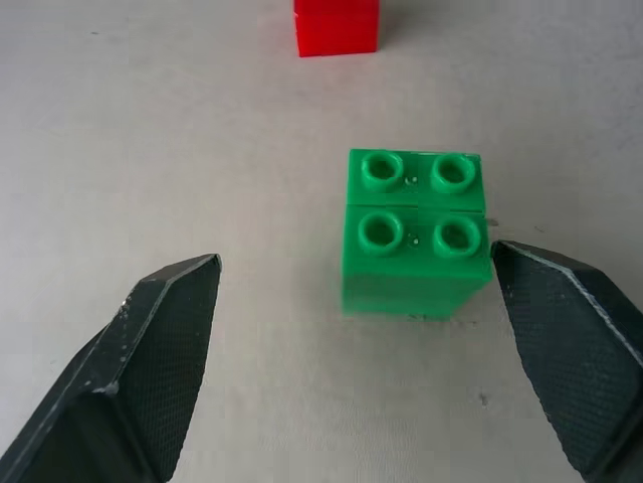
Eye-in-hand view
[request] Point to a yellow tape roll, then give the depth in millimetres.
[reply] yellow tape roll not visible
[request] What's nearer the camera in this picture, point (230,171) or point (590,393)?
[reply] point (590,393)
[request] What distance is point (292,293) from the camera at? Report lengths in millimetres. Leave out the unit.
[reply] 111
